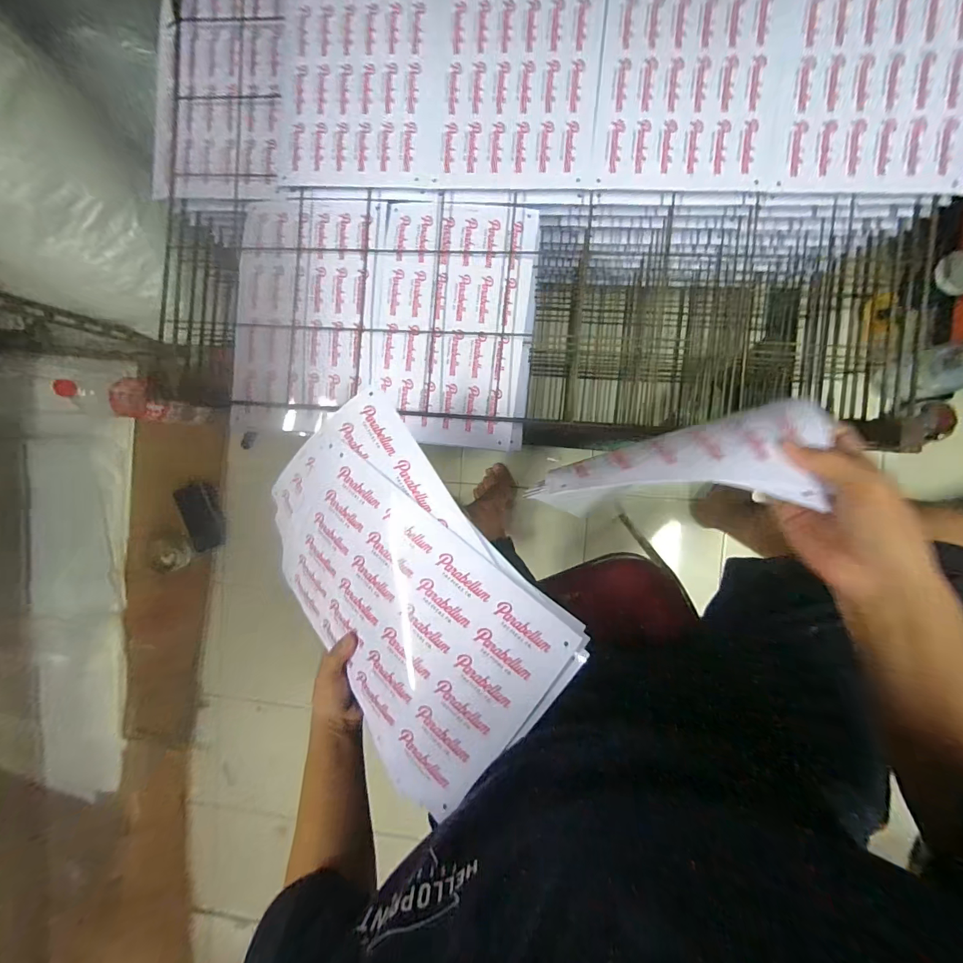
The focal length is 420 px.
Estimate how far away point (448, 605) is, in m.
0.432
